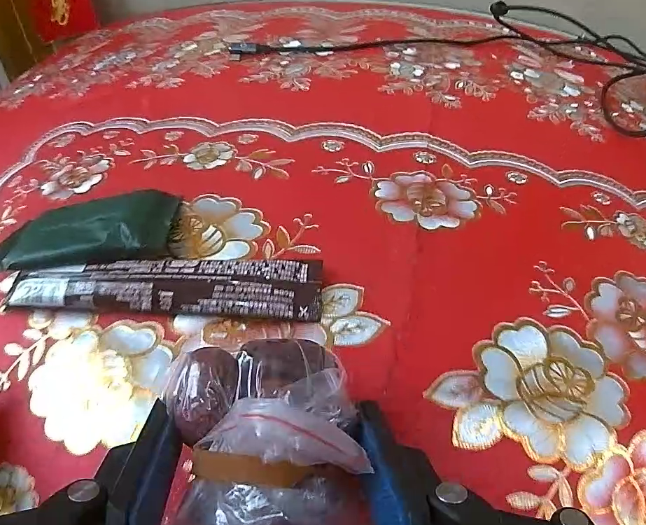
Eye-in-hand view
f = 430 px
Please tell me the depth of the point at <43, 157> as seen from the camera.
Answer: 9.9 inches
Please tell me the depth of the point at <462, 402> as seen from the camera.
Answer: 5.1 inches
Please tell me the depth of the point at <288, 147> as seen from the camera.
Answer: 9.0 inches
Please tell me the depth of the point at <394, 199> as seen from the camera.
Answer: 7.7 inches
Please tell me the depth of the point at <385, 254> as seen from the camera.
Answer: 6.8 inches
